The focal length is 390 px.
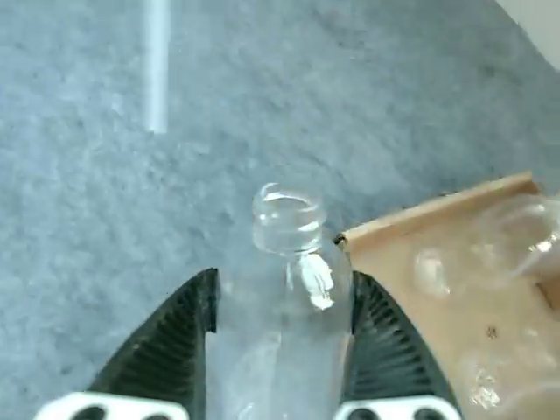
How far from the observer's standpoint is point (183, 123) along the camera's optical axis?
0.259 meters

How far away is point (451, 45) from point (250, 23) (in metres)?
0.185

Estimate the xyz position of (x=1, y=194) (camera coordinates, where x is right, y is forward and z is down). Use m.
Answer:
(-0.156, 0.214, -0.009)

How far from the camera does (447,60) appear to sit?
0.350 metres

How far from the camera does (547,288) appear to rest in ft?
0.892

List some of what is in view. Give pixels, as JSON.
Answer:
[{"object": "uncapped clear plastic bottle", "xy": [287, 218]}]

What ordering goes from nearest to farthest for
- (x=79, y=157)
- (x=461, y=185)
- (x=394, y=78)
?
1. (x=79, y=157)
2. (x=461, y=185)
3. (x=394, y=78)

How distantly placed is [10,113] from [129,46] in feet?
0.285

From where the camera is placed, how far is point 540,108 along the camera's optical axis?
1.168ft

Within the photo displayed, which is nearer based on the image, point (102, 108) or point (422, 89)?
point (102, 108)

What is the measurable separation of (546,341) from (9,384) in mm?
308

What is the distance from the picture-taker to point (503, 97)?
0.349 meters

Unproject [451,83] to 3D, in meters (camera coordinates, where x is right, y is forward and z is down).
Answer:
(0.138, 0.339, -0.109)

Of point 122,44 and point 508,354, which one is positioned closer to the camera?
point 508,354

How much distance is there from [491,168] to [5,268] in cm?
32.8

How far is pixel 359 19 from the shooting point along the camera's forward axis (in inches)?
13.48

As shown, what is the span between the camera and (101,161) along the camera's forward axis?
0.235 meters

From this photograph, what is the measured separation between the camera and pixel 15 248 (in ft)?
0.671
